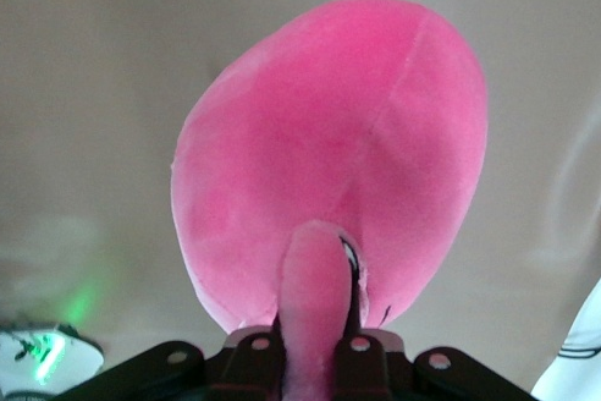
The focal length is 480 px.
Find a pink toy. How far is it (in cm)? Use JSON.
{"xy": [343, 130], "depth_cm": 18.4}
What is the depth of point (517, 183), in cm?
65.9
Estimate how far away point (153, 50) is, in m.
0.539
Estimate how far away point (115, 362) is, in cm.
103.9
